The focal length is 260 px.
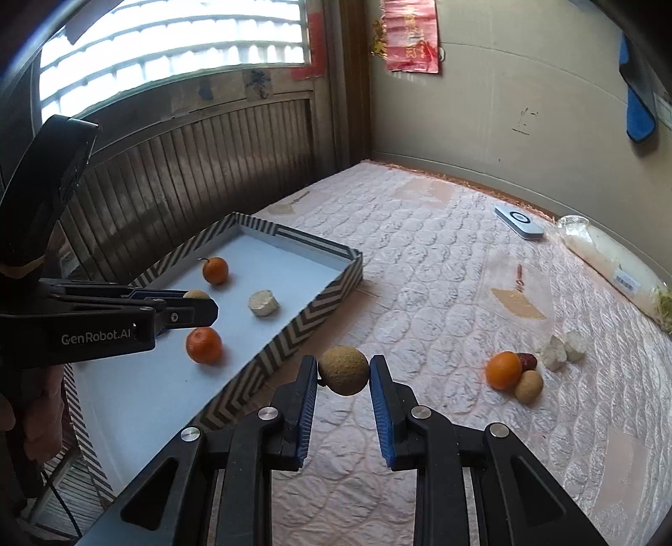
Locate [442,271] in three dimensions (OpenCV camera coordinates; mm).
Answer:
(124, -33, 290)

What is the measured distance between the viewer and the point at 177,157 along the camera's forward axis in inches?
13.95

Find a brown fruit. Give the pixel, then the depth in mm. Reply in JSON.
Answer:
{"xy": [529, 387], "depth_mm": 157}

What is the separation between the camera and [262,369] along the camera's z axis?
0.617 ft

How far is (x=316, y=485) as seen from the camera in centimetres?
14.2

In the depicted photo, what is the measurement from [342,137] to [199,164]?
454mm

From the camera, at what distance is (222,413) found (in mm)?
164

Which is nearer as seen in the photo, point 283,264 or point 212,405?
point 212,405

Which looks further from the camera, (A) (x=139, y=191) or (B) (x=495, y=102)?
(B) (x=495, y=102)

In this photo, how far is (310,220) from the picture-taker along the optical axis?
0.390 meters

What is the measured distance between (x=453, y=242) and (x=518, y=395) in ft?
0.753

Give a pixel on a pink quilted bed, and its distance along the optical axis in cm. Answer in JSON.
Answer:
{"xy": [441, 269], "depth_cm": 29.2}

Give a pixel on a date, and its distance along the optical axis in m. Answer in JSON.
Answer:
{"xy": [527, 359], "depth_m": 0.178}

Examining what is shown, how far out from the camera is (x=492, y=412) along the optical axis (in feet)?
0.544

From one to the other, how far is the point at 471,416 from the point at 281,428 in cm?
16.0

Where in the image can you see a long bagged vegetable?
[613, 265]

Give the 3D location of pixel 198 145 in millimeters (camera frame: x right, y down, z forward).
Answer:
(-263, -290, 377)

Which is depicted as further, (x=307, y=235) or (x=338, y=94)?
(x=338, y=94)

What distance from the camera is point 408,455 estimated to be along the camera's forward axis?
6.3 cm

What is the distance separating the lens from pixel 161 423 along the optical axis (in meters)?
0.168

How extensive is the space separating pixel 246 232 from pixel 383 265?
8.18 inches
